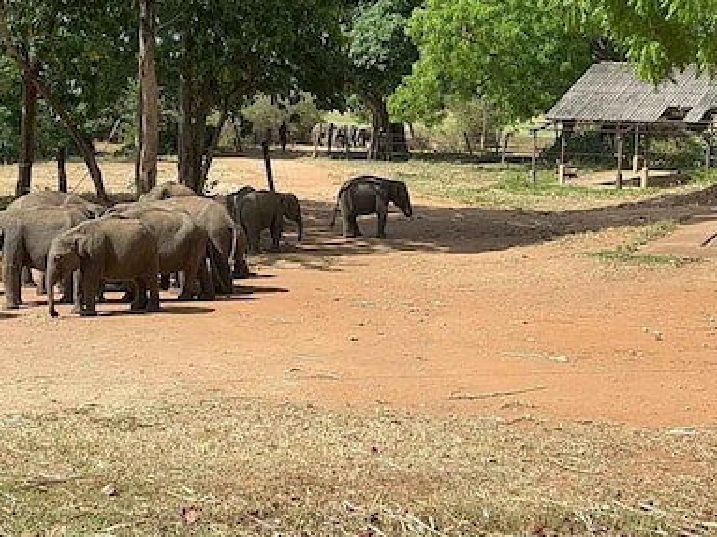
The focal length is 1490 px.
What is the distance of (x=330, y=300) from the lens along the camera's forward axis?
699 inches

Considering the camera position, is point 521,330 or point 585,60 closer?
point 521,330

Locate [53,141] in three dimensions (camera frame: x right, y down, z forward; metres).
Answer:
(-8.11, -3.38, 39.21)

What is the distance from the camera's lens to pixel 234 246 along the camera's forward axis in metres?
19.2

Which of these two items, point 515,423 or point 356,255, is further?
point 356,255

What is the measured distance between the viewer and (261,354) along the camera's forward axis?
13.0m

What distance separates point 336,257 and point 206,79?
22.2 ft

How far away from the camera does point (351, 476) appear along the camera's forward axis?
7.92 metres

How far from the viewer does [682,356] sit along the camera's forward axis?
13344 millimetres

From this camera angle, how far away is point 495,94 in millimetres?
47036

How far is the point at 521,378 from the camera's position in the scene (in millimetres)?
11729

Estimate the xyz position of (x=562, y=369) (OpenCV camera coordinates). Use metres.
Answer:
(1.66, 0.82, 12.30)

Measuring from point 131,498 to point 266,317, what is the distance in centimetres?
856

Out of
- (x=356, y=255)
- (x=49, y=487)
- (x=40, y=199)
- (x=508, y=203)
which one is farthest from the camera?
(x=508, y=203)

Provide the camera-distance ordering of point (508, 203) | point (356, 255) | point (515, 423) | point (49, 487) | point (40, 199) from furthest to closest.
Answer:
point (508, 203)
point (356, 255)
point (40, 199)
point (515, 423)
point (49, 487)

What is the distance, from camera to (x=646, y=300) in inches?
699

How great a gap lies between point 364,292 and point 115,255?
4.06 metres

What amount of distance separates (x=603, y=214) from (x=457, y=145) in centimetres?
3662

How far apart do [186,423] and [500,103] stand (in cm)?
3949

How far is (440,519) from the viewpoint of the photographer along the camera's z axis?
7.19 metres

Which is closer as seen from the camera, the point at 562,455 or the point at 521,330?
the point at 562,455

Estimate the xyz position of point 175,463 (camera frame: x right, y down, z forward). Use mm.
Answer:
(-998, 1057, 8108)

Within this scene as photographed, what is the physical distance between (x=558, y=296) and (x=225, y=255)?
160 inches
